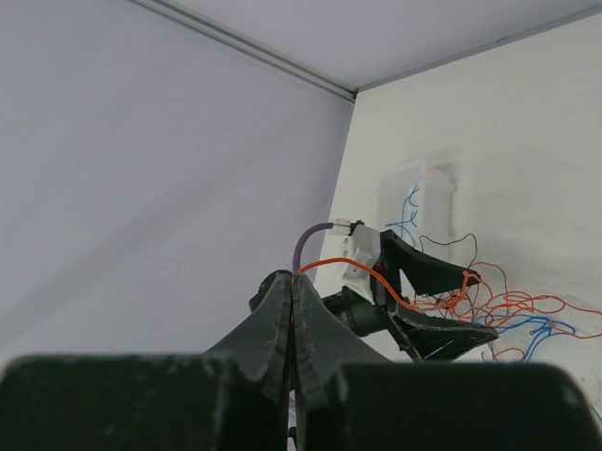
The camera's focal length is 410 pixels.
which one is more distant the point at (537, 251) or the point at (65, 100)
the point at (65, 100)

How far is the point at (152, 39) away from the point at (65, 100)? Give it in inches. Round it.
roughly 8 inches

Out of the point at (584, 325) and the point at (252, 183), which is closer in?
the point at (584, 325)

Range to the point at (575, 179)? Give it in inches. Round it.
roughly 21 inches

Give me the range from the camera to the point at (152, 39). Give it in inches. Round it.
roughly 32 inches

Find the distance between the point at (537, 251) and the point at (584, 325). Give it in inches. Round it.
roughly 4 inches

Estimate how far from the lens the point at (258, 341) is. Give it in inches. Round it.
roughly 3 inches

